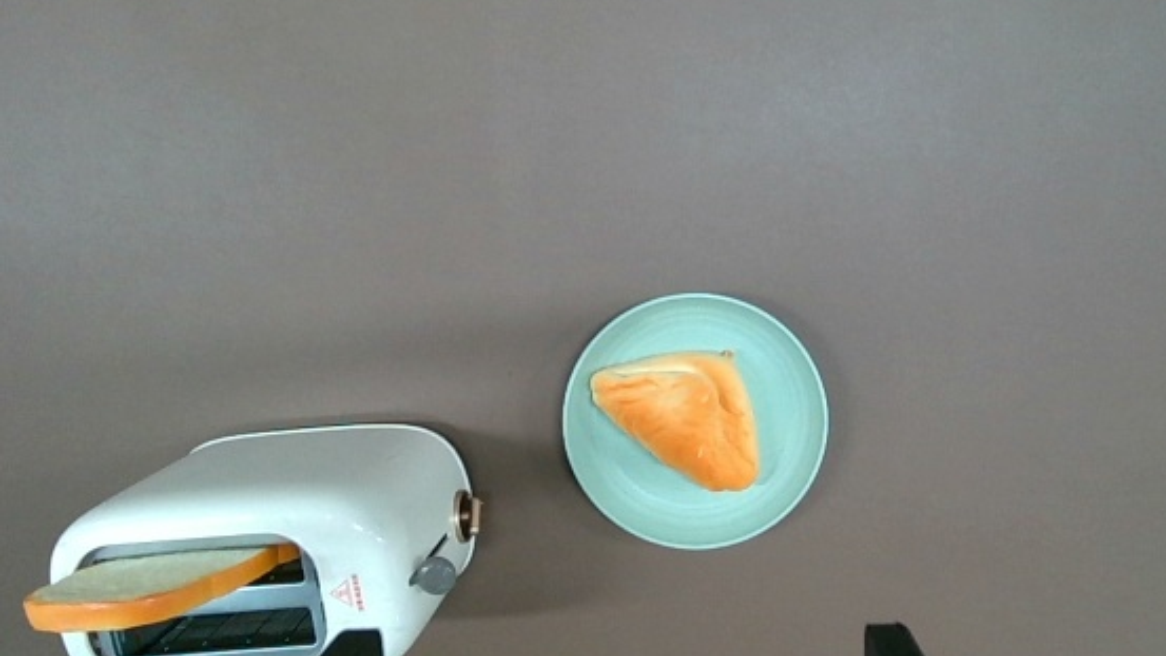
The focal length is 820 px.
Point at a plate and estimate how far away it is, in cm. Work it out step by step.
Pixel: (791, 408)
Opposite edges: (564, 421), (827, 421)
Span in pixels = 827 − 564 = 263 px
Physical span ≈ 20.2 cm
Distance from the camera = focal length × physical span ÷ span in pixels = 820 × 20.2 ÷ 263 = 63.0 cm
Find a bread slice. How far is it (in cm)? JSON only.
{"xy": [159, 585], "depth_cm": 43.4}
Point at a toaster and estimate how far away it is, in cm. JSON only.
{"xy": [317, 484], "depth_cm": 50.3}
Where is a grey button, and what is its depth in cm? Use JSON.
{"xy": [437, 572], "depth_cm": 50.5}
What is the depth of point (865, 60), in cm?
59.0
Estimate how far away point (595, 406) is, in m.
0.632
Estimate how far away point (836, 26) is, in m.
0.586
